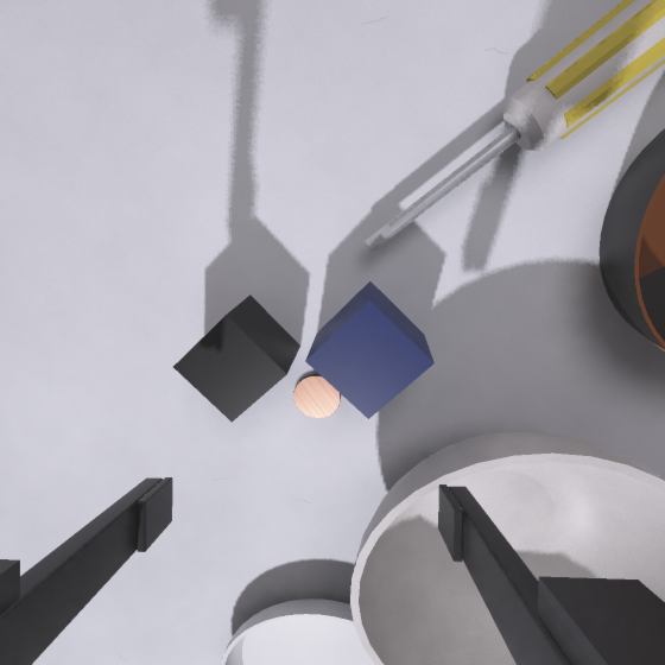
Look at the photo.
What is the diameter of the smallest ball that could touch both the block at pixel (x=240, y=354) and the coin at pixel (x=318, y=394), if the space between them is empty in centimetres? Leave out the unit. 1
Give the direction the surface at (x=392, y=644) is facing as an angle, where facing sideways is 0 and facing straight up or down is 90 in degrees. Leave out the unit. 13
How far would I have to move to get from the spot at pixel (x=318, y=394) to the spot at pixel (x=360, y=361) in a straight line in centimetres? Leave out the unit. 4
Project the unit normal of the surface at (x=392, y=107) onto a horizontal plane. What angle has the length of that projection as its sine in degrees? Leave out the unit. 0
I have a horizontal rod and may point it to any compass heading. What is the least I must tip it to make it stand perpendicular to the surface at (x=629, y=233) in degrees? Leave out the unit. 2
